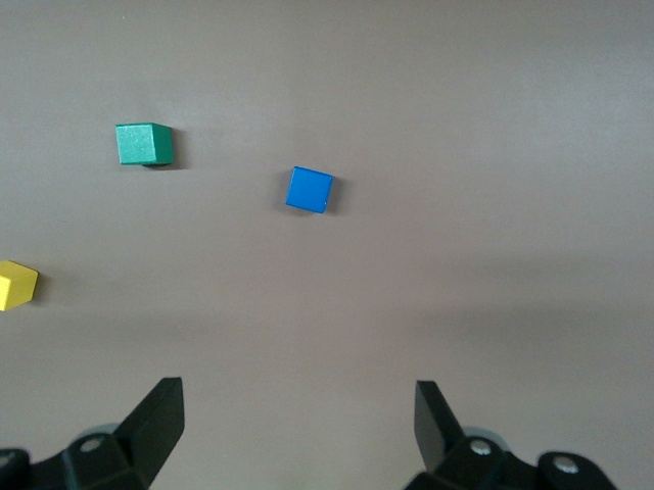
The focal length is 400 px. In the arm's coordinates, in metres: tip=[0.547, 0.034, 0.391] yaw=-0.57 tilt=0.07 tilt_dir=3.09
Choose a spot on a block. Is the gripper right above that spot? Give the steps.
Block: at (310, 186)
Spot straight below the gripper: (336, 246)
Gap right in the image ~ -0.029 m
Gap up in the image ~ 0.084 m
Image right, in the arm's axes = (cos(yaw), sin(yaw)) = (cos(-0.57), sin(-0.57)) = (0.842, -0.540)
Image up, in the arm's axes = (-sin(yaw), cos(yaw)) = (0.540, 0.842)
Move = gap right * image right + gap up * image up = -0.029 * (0.842, -0.540) + 0.084 * (0.540, 0.842) = (0.021, 0.086) m
Target = tip + move = (0.547, 0.034) + (0.021, 0.086) = (0.568, 0.120) m
Distance to move = sqrt(0.021**2 + 0.086**2) = 0.089 m
Lined up (within 0.02 m)? 0.089 >= 0.02, so no
